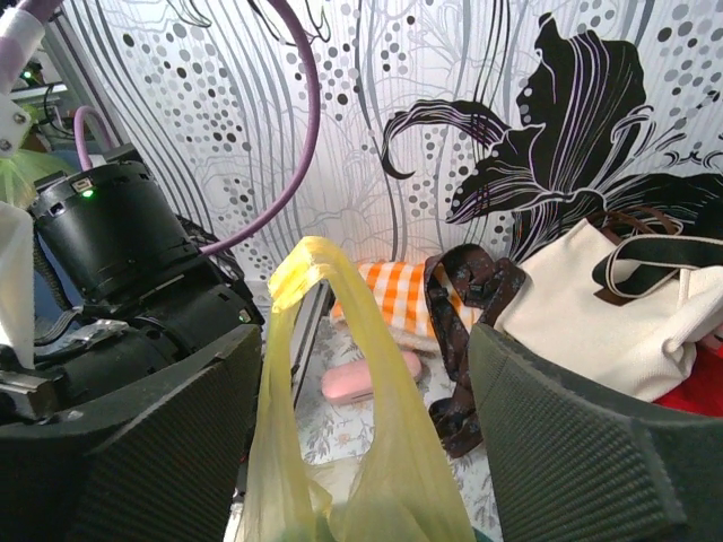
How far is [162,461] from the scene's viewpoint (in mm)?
79

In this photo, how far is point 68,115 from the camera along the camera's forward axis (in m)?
0.853

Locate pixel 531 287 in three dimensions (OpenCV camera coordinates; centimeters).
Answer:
(25.9, 1.6, 67.6)

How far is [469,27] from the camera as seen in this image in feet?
1.725

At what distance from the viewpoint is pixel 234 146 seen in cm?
70.0

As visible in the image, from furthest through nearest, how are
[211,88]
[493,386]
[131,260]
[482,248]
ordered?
1. [482,248]
2. [211,88]
3. [131,260]
4. [493,386]

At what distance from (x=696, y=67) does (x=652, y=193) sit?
0.185 metres

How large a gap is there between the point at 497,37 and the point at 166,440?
0.586m

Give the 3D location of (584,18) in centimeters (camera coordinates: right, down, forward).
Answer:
(25.5, -29.8, 49.9)

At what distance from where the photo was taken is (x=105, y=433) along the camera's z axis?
63 mm

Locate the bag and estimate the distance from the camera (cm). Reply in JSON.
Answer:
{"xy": [329, 373], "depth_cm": 71.1}

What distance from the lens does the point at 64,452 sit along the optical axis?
54 mm

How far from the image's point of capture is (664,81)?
535mm

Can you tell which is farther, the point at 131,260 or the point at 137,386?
the point at 131,260

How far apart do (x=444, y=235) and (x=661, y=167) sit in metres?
0.331

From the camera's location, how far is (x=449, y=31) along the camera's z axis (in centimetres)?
53.1

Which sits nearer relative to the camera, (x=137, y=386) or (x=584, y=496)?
(x=584, y=496)

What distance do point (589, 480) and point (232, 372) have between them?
87 mm
